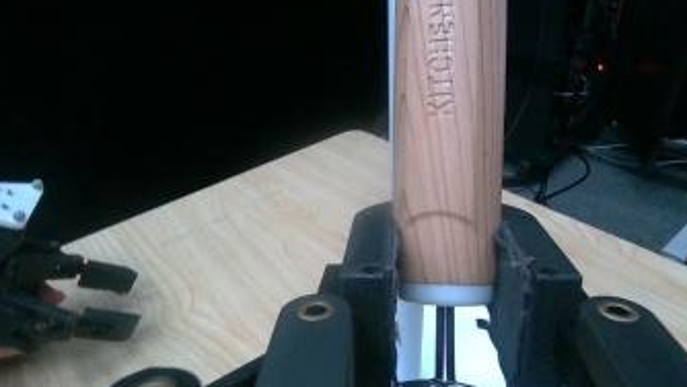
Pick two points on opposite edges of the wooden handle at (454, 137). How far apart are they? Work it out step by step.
True size ≈ 2.4 cm
Edges: (395, 137), (502, 137)
Size in the image = 502 - 395 = 107 px
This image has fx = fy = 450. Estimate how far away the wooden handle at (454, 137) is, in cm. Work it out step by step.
Distance from the camera = focal length * true size / size in the image = 450 * 2.4 / 107 = 10.1 cm
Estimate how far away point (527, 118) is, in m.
1.68
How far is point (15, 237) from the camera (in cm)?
30.7
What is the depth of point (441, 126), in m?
0.09
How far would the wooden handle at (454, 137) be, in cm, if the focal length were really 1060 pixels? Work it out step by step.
Distance from the camera = focal length * true size / size in the image = 1060 * 2.4 / 107 = 23.8 cm
